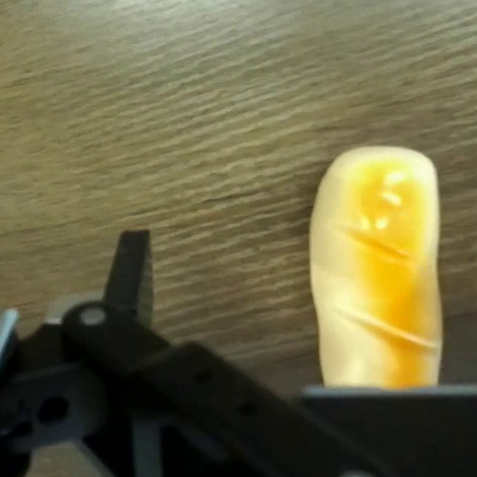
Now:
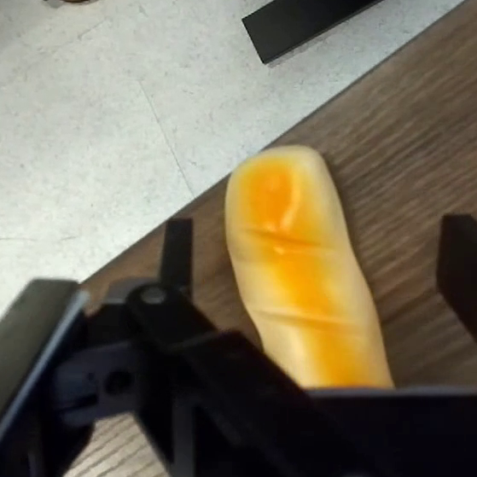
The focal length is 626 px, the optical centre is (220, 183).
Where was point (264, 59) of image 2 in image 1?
out of view
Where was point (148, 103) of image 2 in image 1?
out of view
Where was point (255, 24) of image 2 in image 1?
out of view
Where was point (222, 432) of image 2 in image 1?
on the gripper
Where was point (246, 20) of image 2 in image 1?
out of view
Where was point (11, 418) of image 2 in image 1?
on the gripper
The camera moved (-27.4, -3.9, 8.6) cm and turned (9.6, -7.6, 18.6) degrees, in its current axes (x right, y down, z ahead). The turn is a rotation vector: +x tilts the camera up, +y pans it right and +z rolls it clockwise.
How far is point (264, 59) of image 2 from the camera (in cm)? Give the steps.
In image 1: out of view, so can't triangulate
Estimated depth ≈ 86.3 cm
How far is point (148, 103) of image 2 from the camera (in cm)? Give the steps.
In image 1: out of view, so can't triangulate
Estimated depth ≈ 94.2 cm
